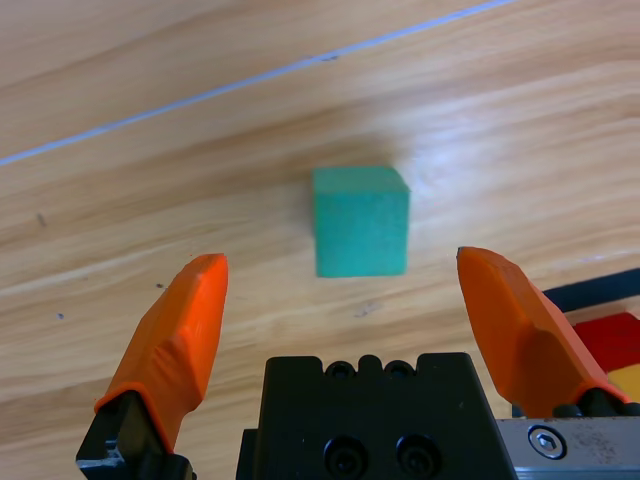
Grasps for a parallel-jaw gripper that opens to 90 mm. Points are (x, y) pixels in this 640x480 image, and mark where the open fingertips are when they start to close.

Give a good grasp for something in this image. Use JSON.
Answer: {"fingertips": [[293, 212], [418, 210]]}

